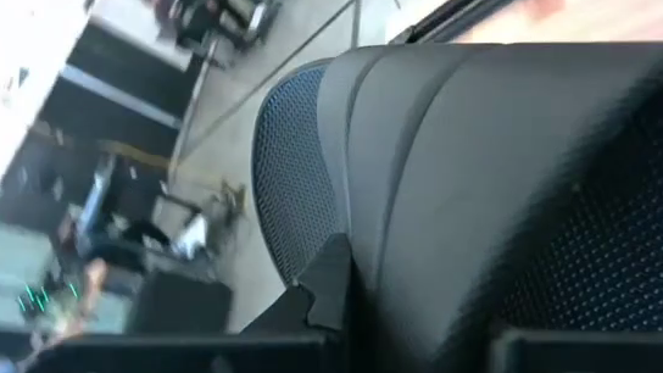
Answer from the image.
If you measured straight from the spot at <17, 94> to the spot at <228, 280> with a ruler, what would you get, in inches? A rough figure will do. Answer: Just about 95 in.
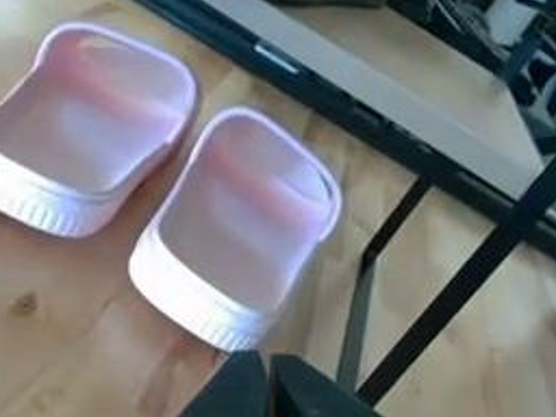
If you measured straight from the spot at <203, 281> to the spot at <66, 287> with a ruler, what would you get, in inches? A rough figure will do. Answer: Just about 2 in.
